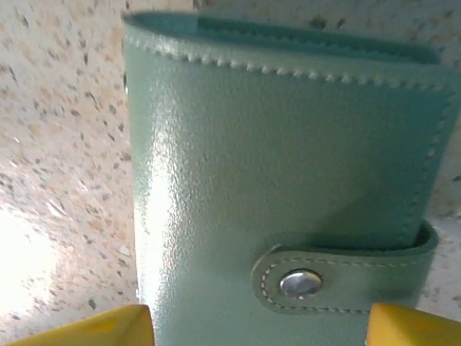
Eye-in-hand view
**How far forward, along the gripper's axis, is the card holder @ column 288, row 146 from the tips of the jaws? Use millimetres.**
9

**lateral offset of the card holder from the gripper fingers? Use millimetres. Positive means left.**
-6

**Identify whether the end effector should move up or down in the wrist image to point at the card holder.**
up

